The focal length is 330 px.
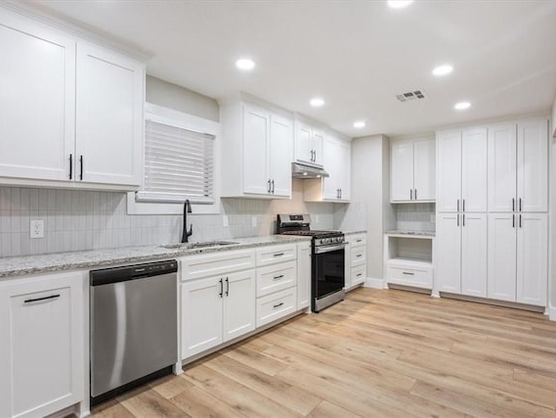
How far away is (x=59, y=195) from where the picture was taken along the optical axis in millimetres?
2354

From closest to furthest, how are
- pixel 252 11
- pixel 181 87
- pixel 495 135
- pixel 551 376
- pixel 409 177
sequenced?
1. pixel 252 11
2. pixel 551 376
3. pixel 181 87
4. pixel 495 135
5. pixel 409 177

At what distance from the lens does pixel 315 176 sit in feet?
15.4

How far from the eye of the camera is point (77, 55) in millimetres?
2161

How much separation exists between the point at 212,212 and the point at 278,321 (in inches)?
53.8

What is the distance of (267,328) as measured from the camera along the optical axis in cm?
342

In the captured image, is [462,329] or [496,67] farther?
[462,329]

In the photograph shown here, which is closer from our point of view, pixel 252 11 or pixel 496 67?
pixel 252 11

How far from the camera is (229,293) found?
2865mm

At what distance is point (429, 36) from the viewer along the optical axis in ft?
7.66

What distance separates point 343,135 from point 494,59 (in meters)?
2.68

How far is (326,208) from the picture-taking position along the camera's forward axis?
18.4ft

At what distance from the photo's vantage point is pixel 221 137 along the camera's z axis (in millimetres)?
3608

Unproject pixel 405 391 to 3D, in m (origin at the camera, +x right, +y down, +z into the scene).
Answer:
(0.87, 1.25, 2.29)

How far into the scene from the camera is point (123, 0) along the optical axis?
1.90 metres

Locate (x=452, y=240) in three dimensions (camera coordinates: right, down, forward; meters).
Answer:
(2.44, 0.44, 4.67)

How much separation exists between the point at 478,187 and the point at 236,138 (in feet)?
10.8

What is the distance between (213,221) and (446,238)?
3.30 m

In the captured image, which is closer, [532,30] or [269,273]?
[532,30]

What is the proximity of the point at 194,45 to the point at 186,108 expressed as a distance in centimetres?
92

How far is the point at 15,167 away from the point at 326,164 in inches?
148

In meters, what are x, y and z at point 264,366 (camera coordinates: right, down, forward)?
(-0.11, 1.25, 2.61)

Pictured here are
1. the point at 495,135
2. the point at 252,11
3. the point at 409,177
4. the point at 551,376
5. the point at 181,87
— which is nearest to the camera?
the point at 252,11
